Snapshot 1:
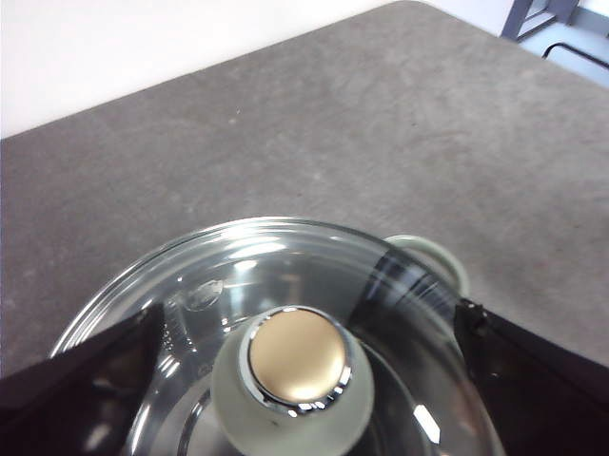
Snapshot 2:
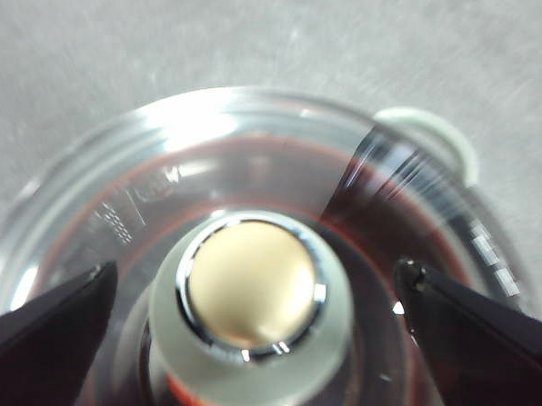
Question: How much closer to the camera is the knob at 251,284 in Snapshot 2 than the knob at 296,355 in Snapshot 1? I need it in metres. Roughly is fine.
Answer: 0.05 m

